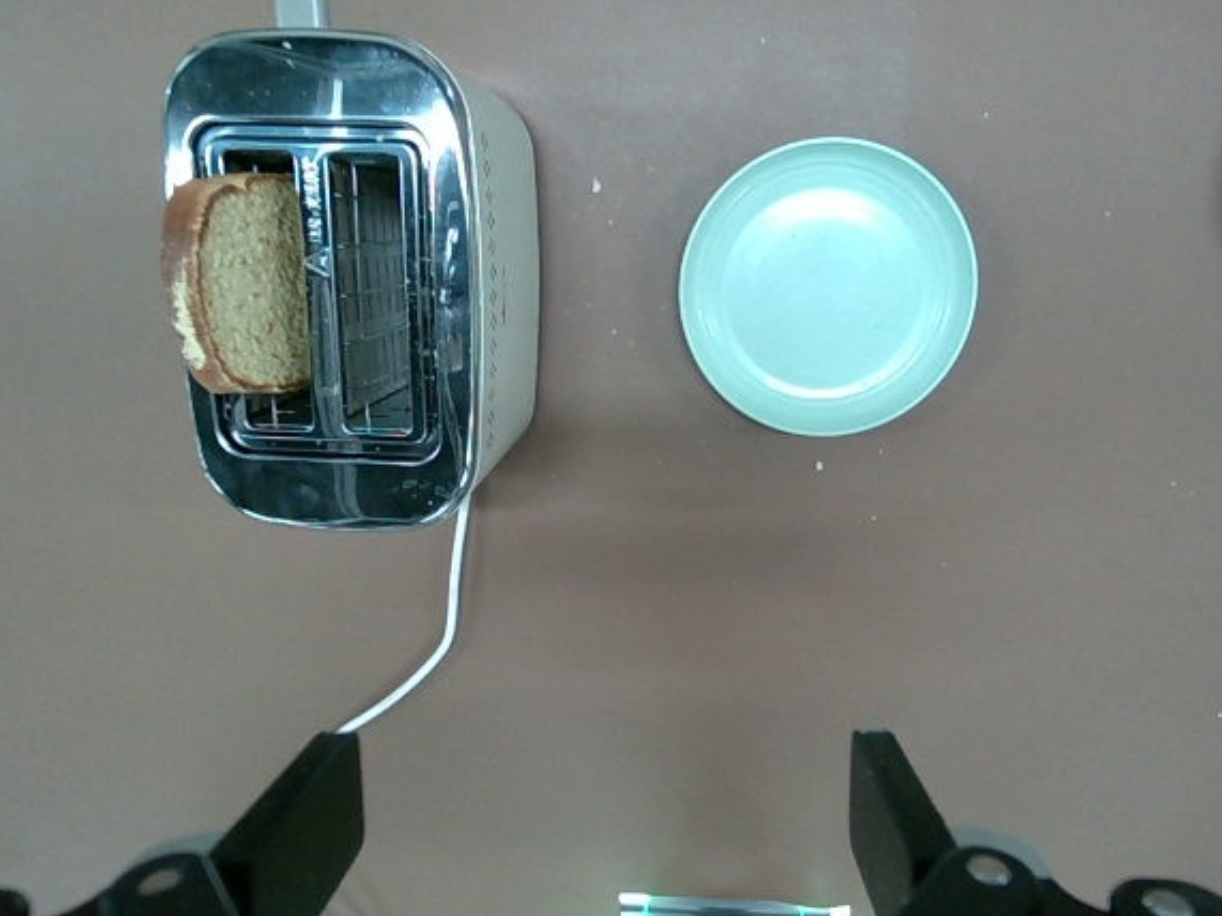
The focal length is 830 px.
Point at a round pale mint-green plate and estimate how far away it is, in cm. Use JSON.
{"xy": [829, 281], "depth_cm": 57.1}
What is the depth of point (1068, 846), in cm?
68.0
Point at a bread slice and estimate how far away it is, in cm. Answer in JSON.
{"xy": [234, 232], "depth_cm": 38.1}
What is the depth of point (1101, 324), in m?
0.58
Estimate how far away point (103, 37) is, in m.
0.56
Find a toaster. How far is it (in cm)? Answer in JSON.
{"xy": [409, 163], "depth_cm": 39.4}
